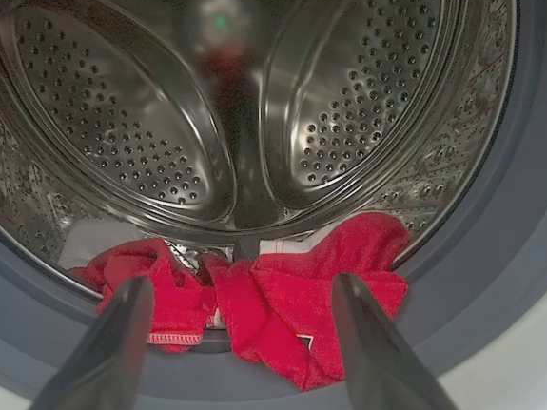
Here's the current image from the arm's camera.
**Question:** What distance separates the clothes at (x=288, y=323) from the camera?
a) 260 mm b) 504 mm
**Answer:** a

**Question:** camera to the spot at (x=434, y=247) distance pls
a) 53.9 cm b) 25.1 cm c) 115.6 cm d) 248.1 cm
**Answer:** b

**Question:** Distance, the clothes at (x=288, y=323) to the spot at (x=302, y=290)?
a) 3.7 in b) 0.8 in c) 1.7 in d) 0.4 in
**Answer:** b

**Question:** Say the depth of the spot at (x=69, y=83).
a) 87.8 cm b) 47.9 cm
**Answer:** b

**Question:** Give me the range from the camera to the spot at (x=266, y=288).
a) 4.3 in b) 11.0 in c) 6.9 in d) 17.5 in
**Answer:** b

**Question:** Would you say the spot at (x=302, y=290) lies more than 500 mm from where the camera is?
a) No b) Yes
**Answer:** a

